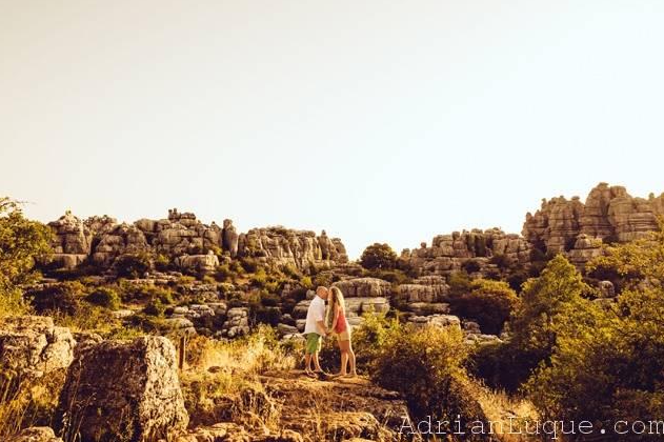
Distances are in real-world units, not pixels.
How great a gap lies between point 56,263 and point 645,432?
71.1 meters

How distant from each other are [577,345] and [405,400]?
15.4 ft

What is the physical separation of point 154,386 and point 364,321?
9112 millimetres

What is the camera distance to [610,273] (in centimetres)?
5729

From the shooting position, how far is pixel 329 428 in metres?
6.18

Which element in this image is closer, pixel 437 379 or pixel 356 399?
pixel 356 399

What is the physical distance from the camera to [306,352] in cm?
1069

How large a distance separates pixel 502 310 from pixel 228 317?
26.0 meters

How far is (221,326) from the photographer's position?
44.6 metres

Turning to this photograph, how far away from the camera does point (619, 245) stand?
11557mm

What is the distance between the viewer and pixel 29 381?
603 centimetres

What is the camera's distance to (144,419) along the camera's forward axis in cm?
505

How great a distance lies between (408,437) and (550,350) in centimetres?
1679

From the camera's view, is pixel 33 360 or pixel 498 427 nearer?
pixel 33 360

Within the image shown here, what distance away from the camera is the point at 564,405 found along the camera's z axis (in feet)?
34.5

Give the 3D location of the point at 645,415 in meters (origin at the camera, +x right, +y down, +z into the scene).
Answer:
(5.74, 3.56, 8.92)

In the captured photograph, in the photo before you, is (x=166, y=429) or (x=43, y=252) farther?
(x=43, y=252)

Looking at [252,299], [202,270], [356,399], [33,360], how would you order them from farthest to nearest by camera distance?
1. [202,270]
2. [252,299]
3. [356,399]
4. [33,360]

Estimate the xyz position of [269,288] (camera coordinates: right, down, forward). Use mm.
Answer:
(-7853, 8596, 61618)

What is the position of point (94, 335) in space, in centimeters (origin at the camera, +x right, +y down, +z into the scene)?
(-431, 207, 884)

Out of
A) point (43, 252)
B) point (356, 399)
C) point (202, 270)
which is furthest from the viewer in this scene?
point (202, 270)

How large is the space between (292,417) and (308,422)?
51cm

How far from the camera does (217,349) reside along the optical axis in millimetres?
11423
